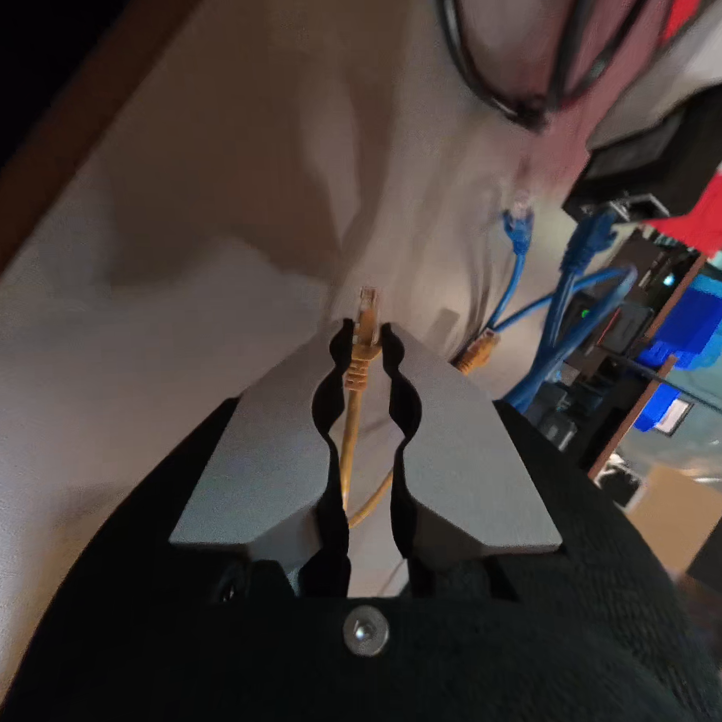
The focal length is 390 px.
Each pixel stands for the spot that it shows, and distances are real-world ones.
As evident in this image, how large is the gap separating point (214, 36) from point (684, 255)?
221.8 cm

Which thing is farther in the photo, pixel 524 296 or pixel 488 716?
pixel 524 296

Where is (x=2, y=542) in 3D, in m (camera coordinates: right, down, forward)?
(-0.099, 0.050, 0.111)

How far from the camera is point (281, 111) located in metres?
0.10

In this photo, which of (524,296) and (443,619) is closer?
(443,619)

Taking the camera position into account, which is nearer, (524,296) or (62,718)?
(62,718)

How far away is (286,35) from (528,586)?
0.13 metres

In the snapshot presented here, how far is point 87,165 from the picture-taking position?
81 mm

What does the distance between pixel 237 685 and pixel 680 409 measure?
2.95m

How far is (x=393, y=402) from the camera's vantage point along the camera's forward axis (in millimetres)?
109

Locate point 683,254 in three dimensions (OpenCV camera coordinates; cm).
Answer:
(143.6, -47.3, 169.3)

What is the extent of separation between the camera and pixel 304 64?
10.1cm

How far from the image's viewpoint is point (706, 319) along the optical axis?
1.61m

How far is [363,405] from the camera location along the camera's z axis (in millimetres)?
229

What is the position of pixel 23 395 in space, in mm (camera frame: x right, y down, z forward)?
(-81, 8, 96)

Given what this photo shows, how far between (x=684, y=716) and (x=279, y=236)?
0.13m

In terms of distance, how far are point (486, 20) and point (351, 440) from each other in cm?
16.6

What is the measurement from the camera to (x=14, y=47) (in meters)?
0.07

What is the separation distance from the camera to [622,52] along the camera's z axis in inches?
9.09

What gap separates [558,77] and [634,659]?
8.87 inches

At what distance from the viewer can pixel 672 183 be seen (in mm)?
134
